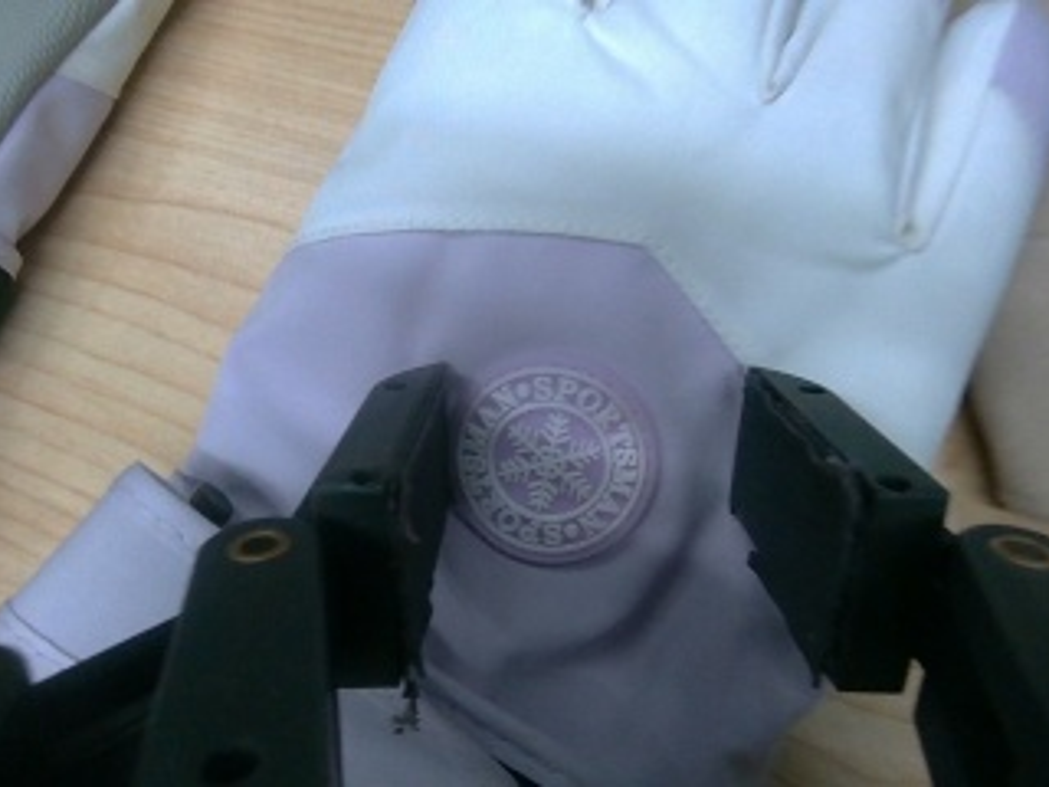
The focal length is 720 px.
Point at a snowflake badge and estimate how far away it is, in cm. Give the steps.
Pixel: (555, 457)
Edges: (457, 465), (653, 465)
Size in pixels = 653 − 457 = 196 px
Actual size ≈ 2.7 cm
Depth = focal length × actual size / size in pixels = 720 × 2.7 / 196 = 9.9 cm
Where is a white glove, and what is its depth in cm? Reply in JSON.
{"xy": [667, 191], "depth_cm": 10.1}
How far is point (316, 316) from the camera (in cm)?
10.6
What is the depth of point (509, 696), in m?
0.10
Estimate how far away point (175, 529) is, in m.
0.10
